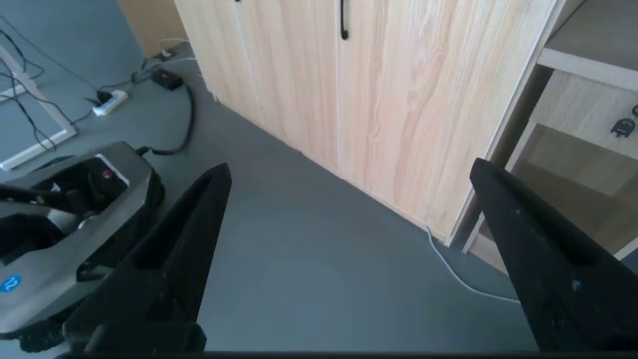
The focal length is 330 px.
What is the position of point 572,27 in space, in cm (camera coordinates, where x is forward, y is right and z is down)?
(57.8, 43.8, -27.5)

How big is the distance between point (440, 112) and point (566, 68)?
0.241m

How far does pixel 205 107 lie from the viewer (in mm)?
1458

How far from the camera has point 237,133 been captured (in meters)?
1.358

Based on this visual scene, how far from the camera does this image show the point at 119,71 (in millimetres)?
1663

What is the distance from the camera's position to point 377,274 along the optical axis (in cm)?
99.7

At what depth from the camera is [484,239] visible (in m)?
0.946

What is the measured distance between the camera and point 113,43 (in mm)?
1835

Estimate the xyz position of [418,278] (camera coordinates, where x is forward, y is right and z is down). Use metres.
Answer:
(0.989, 0.291, 0.279)

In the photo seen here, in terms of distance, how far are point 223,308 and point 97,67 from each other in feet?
4.939

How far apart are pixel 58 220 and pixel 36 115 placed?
2.179ft

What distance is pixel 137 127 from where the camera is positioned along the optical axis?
4.589 ft

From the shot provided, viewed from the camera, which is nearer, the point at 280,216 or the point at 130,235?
the point at 130,235

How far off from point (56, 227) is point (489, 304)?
127.9 cm

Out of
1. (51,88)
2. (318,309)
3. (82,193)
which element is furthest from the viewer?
(51,88)

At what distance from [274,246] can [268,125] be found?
477 millimetres

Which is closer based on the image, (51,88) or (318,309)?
(318,309)

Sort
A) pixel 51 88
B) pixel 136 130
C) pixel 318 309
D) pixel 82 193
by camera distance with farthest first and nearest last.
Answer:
pixel 51 88 → pixel 136 130 → pixel 82 193 → pixel 318 309

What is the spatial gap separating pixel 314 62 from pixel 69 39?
1.812 metres

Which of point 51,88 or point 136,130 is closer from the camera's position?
point 136,130

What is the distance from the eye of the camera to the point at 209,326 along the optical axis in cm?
91.9

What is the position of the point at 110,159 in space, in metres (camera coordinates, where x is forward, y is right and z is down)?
(1.028, -0.657, -0.082)

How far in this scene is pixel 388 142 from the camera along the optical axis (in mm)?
902
